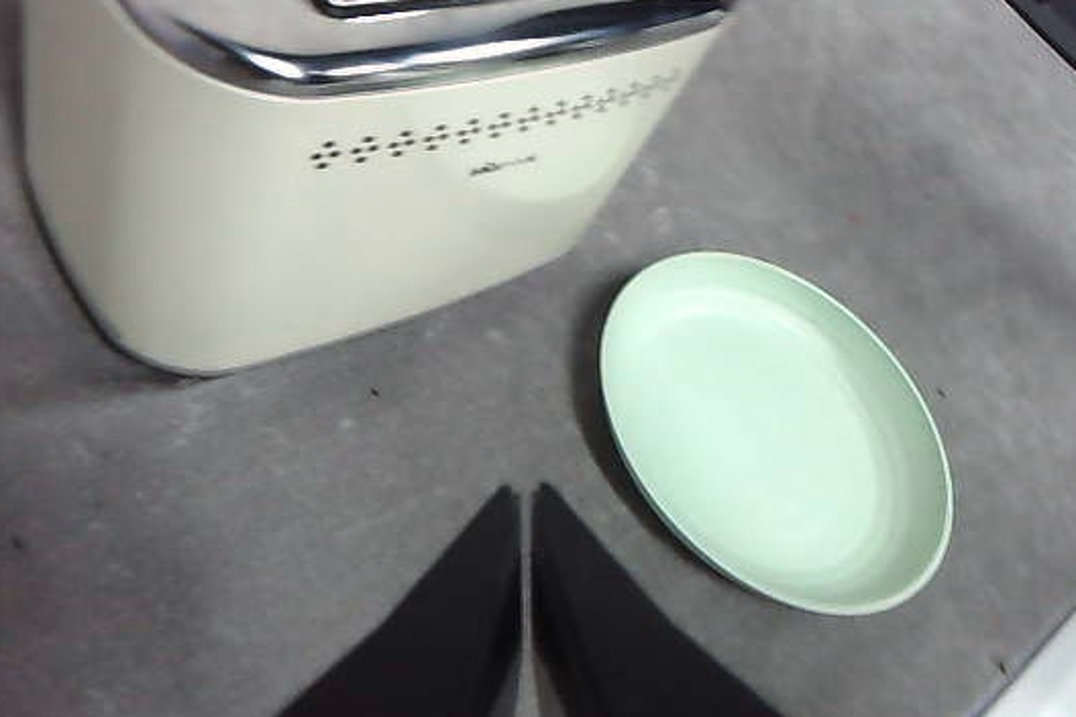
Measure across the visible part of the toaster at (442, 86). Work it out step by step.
Physical size ≈ 25.7 cm
Opposite edges: (25, 86), (681, 86)
Size in the image = 681 − 25 = 656 px
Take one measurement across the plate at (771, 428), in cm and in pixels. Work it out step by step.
Physical size ≈ 20.1 cm
Opposite edges: (627, 285), (924, 582)
Size in the image = √((924 − 627)² + (582 − 285)²) = 420 px
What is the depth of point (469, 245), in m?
0.393
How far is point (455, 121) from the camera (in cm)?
30.6
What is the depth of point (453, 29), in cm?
28.7
